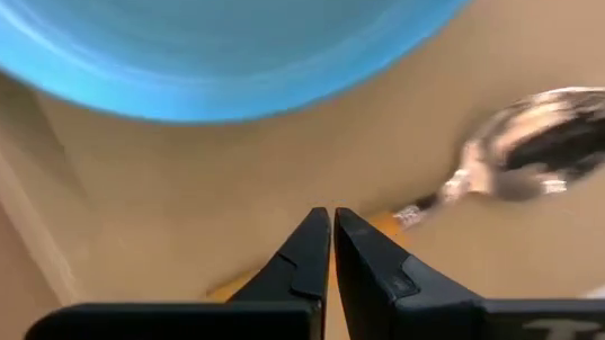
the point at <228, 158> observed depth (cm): 17.0
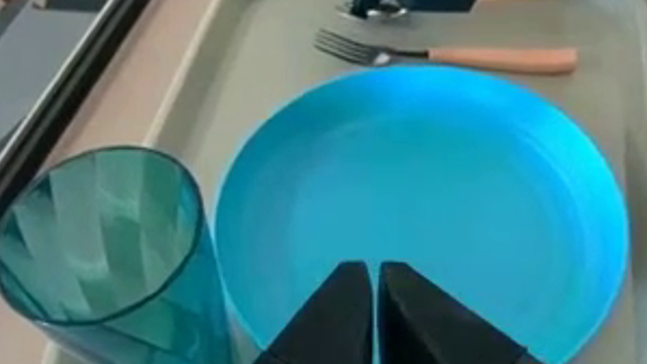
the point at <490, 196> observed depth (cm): 46.4
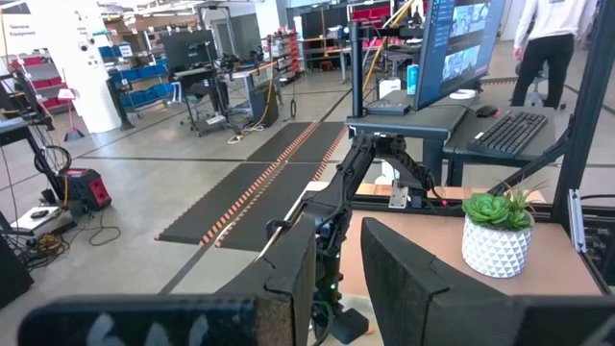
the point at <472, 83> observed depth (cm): 145.7
